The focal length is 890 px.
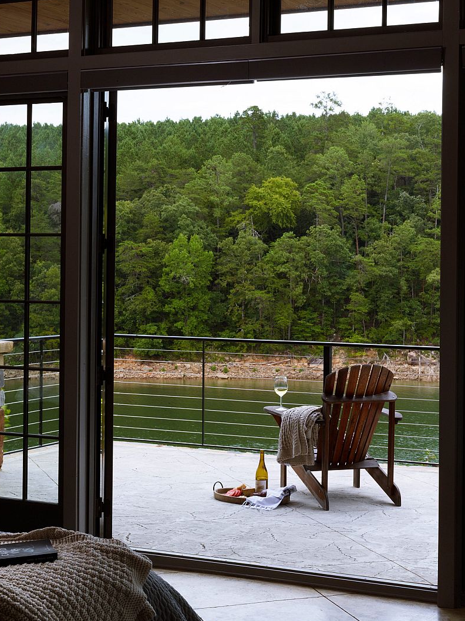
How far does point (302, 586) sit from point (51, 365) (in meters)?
1.56

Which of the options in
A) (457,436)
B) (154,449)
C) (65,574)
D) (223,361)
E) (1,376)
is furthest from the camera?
(223,361)

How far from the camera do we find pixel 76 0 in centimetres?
415

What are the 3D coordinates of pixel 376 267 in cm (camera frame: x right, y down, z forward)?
(212, -63, 1306)

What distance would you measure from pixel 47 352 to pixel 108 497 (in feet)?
2.48

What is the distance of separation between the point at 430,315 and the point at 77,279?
30.6 feet

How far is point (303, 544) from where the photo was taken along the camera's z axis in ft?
15.8

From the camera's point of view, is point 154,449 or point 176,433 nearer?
point 154,449

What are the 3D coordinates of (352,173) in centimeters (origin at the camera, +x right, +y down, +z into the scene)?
(181, -207, 1338)

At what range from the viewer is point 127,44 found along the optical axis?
4.16 meters

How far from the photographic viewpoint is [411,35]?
3637 millimetres

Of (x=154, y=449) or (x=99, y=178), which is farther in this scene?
(x=154, y=449)

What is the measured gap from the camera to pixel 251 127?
13.8m

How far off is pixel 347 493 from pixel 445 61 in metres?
3.32

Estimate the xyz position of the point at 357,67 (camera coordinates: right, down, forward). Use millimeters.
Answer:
(525, -1018, 3692)

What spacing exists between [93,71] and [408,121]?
980cm

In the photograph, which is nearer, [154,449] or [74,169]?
[74,169]

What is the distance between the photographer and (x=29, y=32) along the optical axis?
14.2 ft

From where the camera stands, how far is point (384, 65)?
3650 mm

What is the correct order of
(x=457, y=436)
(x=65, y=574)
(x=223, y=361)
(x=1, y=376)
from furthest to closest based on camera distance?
(x=223, y=361) > (x=1, y=376) > (x=457, y=436) > (x=65, y=574)

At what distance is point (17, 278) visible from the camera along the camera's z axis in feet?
14.7

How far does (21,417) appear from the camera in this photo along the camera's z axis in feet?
14.6

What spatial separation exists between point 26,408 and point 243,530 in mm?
1471
